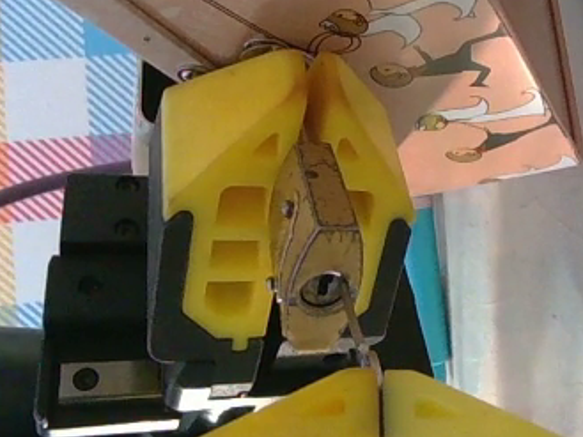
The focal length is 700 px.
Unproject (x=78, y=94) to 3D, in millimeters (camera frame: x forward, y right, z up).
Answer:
(780, -231, 137)

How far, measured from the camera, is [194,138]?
0.450 ft

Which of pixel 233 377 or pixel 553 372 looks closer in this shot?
pixel 233 377

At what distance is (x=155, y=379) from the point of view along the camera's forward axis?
200 mm

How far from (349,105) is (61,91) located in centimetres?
70.7

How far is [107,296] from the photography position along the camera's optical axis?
20.9 centimetres

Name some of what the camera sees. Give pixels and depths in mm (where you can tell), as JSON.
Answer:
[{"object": "small dark metal key", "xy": [373, 356]}, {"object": "small brass-gold padlock", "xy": [325, 241], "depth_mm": 114}]

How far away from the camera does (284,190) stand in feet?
0.425

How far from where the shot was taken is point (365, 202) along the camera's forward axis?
0.143m

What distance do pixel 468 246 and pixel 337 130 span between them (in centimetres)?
38.1

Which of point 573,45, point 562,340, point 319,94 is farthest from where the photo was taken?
point 562,340

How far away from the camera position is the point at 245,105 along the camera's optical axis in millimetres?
133

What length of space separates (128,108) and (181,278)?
26.22 inches

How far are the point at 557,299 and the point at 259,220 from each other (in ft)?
0.773

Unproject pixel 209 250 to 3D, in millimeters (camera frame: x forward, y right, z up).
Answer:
(144, -16, -6)

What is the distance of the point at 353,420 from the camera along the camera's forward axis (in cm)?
7.8

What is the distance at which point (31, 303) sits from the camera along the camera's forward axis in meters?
0.786

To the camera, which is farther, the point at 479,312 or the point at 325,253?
the point at 479,312
